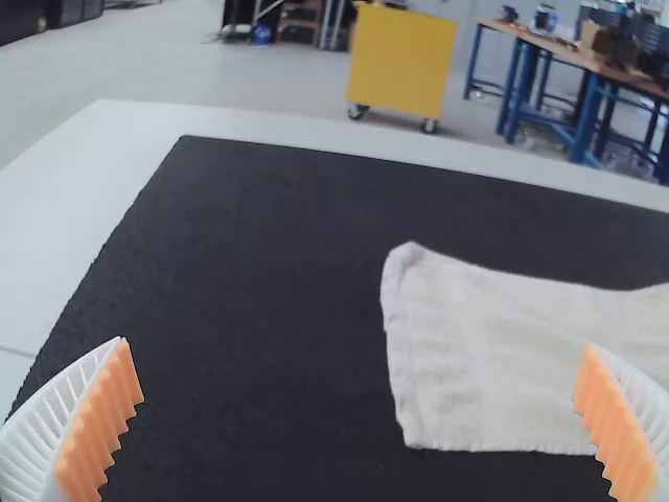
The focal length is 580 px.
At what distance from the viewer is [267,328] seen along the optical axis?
1.485ft

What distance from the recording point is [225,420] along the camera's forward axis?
1.168ft

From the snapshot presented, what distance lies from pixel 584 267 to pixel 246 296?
41.6 cm

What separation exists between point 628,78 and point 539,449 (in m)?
2.958

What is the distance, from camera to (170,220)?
588 mm

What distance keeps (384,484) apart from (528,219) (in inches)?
20.72

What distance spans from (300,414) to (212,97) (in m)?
3.996

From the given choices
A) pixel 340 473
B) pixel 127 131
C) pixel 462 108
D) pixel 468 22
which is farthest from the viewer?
pixel 468 22

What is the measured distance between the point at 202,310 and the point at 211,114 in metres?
0.610

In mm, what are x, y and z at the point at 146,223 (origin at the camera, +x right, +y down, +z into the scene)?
(-225, -40, 572)

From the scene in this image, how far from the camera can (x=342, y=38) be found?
6.376 meters

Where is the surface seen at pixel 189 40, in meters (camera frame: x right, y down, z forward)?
(-1.954, -2.530, 5.903)

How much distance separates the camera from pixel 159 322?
433 mm

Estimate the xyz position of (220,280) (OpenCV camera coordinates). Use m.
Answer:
(-0.125, 0.017, 0.502)

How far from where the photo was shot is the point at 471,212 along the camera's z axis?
29.59 inches

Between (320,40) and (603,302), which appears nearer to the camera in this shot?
(603,302)

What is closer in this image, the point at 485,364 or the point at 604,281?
the point at 485,364

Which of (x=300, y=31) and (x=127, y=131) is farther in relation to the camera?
(x=300, y=31)

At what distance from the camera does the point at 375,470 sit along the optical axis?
13.45 inches

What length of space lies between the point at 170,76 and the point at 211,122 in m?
3.977

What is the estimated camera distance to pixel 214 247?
1.816 ft

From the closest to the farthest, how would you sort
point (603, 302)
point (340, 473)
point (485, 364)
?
1. point (340, 473)
2. point (485, 364)
3. point (603, 302)

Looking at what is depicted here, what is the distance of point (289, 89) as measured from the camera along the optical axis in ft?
14.874
